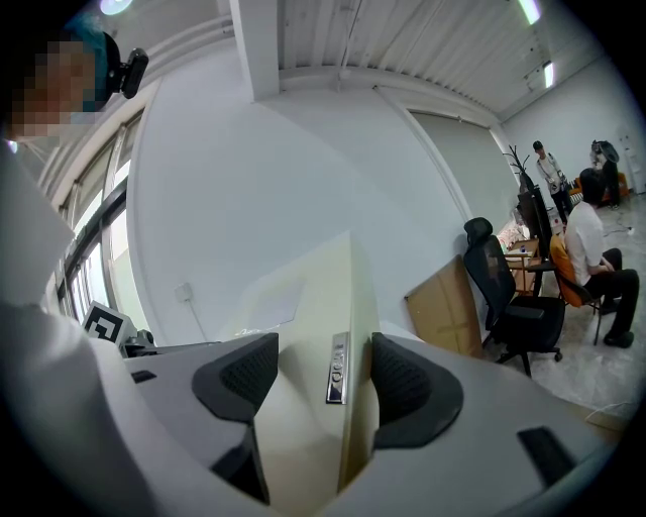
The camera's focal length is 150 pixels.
What is the depth value of point [281, 143]? [cm] Leave out the unit. Answer: 76.1
What is the depth value of point [359, 212]? [cm] Leave out the unit. Answer: 79.2
What is the depth value of point [416, 192]? [cm] Leave out the unit. Answer: 88.0
